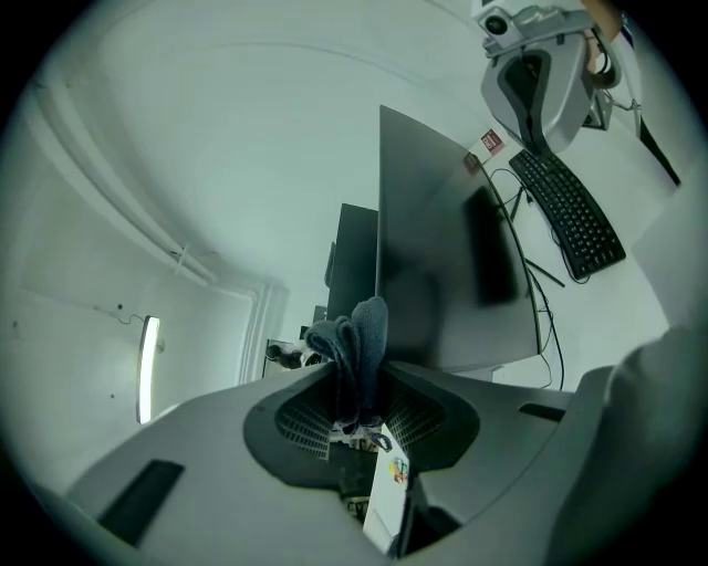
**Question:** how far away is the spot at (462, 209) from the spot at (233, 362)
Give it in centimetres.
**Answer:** It's about 338 centimetres.

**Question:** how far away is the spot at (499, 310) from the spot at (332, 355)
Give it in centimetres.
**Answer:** It's about 25 centimetres.

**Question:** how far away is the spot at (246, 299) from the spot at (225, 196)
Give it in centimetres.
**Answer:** It's about 187 centimetres.

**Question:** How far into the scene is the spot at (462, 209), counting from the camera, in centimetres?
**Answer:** Estimated at 25 centimetres.

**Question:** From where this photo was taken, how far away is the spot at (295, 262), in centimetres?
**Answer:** The depth is 214 centimetres.

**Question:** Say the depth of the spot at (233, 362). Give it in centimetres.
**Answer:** Maybe 230 centimetres.

